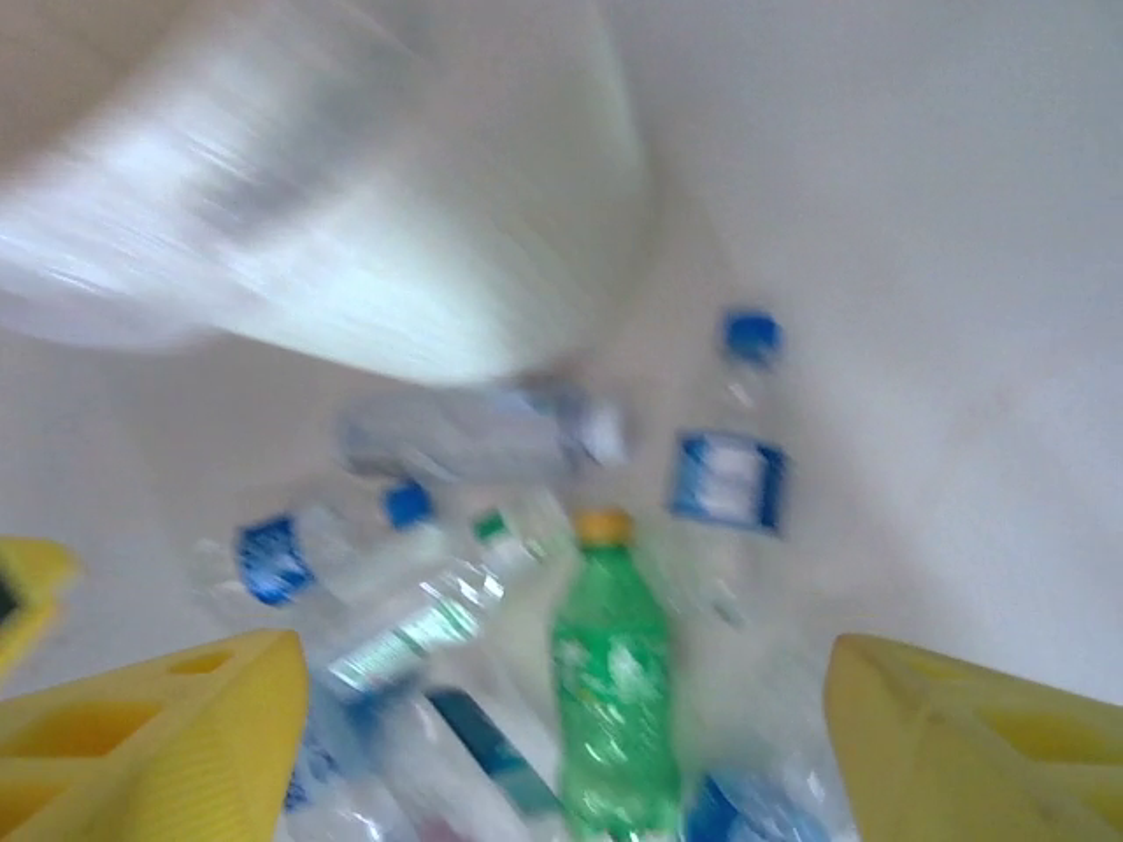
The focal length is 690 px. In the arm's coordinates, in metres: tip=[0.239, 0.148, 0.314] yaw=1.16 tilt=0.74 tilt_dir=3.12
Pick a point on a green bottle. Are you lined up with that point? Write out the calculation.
Green bottle: pixel (622, 779)
Where the gripper would land if lowered straight down: (751, 594)
Gap right in the image ≈ -0.059 m
Gap up in the image ≈ -0.085 m
Image right, in the arm's axes = (cos(yaw), sin(yaw)) = (cos(1.16), sin(1.16)) = (0.399, 0.917)
Image up, in the arm's axes = (-sin(yaw), cos(yaw)) = (-0.917, 0.399)
Move = gap right × image right + gap up × image up = -0.059 × (0.399, 0.917) + (-0.085) × (-0.917, 0.399) = (0.054, -0.088) m
Target = tip + move = (0.239, 0.148) + (0.054, -0.088) = (0.293, 0.060) m
Distance to move = √(0.054² + (-0.088)²) = 0.103 m
Lined up (within 0.02 m)? 0.103 ≥ 0.02, so no
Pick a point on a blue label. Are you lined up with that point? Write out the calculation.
Blue label: pixel (730, 474)
Where the gripper would land if lowered straight down: (751, 594)
Gap right in the image ≈ -0.002 m
Gap up in the image ≈ 0.057 m
Image right, in the arm's axes = (cos(yaw), sin(yaw)) = (cos(1.16), sin(1.16)) = (0.399, 0.917)
Image up, in the arm's axes = (-sin(yaw), cos(yaw)) = (-0.917, 0.399)
Move = gap right × image right + gap up × image up = -0.002 × (0.399, 0.917) + 0.057 × (-0.917, 0.399) = (-0.053, 0.021) m
Target = tip + move = (0.239, 0.148) + (-0.053, 0.021) = (0.186, 0.169) m
Distance to move = √((-0.053)² + 0.021²) = 0.057 m
Lined up (within 0.02 m)? 0.057 ≥ 0.02, so no
